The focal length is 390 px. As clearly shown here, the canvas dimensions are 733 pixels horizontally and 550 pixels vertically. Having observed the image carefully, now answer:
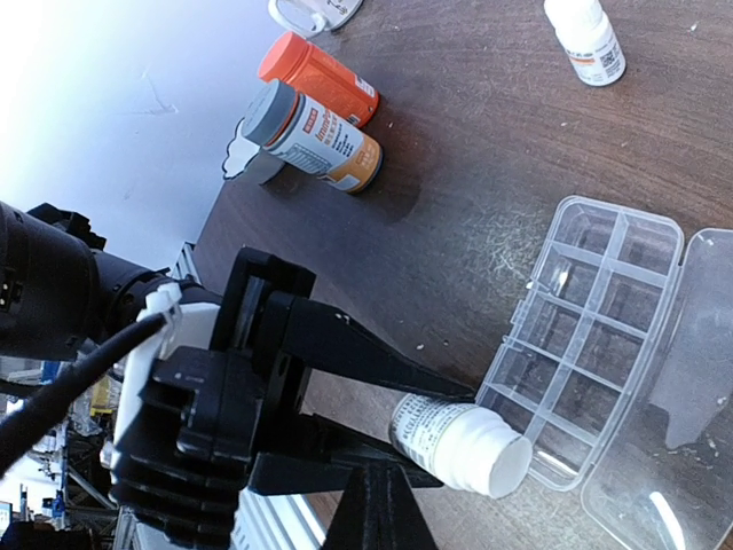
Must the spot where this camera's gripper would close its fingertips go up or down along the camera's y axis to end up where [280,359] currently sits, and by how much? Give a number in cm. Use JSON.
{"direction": "up", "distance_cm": 2.3}

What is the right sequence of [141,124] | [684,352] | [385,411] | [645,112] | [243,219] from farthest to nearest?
[141,124]
[243,219]
[385,411]
[645,112]
[684,352]

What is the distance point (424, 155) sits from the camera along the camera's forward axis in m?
0.282

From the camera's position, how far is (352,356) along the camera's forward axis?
13.6 centimetres

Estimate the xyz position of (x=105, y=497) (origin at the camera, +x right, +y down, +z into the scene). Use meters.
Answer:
(-2.432, 2.059, 2.549)

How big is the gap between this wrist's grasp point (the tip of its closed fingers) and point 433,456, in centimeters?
4.6

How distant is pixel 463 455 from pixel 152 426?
0.100 metres

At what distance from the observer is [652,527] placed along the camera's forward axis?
0.110 metres

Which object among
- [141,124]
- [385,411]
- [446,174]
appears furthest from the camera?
[141,124]

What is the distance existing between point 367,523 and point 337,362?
0.072 meters

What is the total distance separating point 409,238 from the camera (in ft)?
0.878

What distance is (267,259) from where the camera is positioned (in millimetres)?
142

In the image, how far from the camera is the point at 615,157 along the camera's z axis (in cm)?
17.3

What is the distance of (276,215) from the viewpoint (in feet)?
1.399

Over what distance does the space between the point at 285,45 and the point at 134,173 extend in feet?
1.498

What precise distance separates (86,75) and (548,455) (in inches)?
29.52

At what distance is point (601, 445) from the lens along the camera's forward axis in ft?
0.459

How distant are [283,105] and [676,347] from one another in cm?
27.1

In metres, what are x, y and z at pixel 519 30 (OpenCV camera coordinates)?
(0.114, -0.187, 0.246)

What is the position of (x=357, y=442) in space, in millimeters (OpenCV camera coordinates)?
(-6, 72, 154)

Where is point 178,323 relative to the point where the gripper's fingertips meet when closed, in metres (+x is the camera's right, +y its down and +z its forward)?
(-0.056, -0.040, 0.007)

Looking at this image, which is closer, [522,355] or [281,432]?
[281,432]

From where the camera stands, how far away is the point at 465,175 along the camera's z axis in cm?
24.7

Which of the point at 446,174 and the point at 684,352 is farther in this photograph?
the point at 446,174

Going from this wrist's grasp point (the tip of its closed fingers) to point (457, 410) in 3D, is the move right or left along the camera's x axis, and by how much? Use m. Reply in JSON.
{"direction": "right", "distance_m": 0.030}

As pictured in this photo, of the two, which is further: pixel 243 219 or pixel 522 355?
pixel 243 219

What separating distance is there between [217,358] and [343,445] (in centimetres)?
8.3
